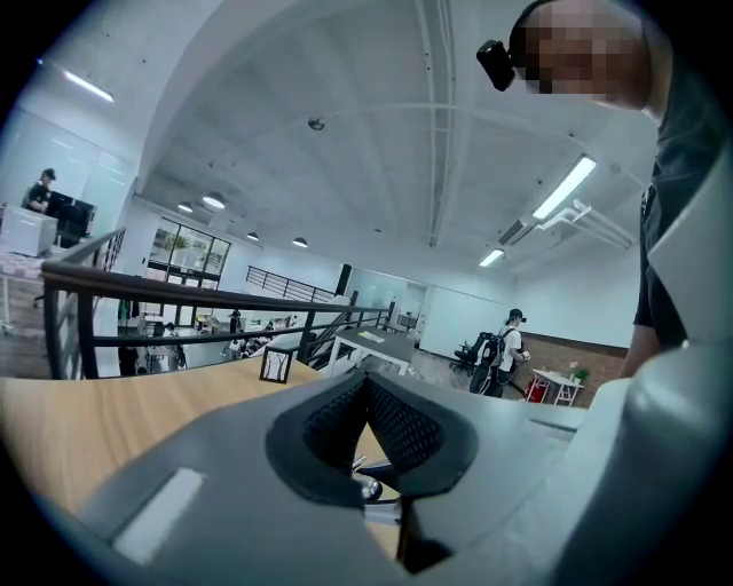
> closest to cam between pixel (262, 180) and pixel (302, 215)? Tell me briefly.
Pixel (262, 180).
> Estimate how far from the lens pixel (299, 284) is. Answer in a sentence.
Pixel (299, 284) sits about 5.86 m away.
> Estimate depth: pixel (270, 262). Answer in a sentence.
The camera is 6.13 m from pixel (270, 262).
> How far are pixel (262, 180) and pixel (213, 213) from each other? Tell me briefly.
Best guess: 2.47 m.
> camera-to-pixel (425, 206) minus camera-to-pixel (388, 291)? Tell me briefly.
-1.89 m, approximately.
